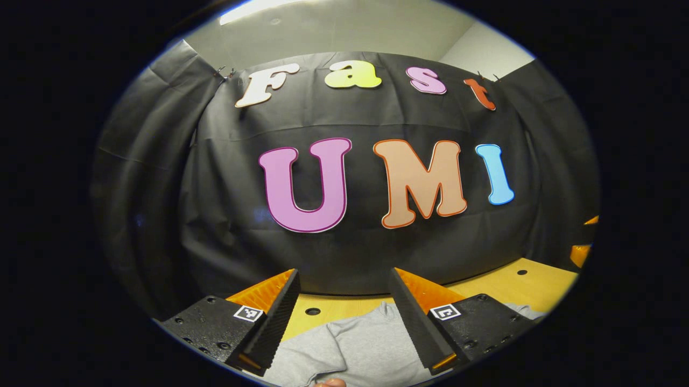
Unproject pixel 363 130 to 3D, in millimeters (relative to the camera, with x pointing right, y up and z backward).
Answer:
(64, 248, -535)

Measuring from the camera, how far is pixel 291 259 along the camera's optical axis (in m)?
0.541

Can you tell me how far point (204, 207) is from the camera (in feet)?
1.627

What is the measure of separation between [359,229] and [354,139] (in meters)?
0.327

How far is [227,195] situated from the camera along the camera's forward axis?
528 mm

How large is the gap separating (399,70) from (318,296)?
1148mm

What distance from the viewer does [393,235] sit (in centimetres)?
51.0

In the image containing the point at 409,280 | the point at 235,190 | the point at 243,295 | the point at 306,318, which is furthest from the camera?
the point at 235,190

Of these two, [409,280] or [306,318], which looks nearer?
[409,280]

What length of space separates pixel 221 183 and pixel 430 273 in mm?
852

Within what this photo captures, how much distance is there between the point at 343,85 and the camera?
0.558 m

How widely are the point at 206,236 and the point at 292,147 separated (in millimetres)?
511

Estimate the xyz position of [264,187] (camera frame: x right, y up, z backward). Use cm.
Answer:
(-27.1, 3.0, -54.1)

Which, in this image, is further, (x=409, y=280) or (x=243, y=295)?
(x=409, y=280)

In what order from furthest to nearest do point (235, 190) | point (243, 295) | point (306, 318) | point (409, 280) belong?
point (235, 190)
point (306, 318)
point (409, 280)
point (243, 295)

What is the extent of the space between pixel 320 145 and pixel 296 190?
17.7 cm

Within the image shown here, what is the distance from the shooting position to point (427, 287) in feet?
0.321

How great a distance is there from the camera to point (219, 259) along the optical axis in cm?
50.2

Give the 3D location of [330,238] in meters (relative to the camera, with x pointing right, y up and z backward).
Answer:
(-0.043, -0.153, -0.525)

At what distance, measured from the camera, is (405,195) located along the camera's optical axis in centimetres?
50.4

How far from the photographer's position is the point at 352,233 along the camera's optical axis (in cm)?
51.9

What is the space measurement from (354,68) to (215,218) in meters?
0.912
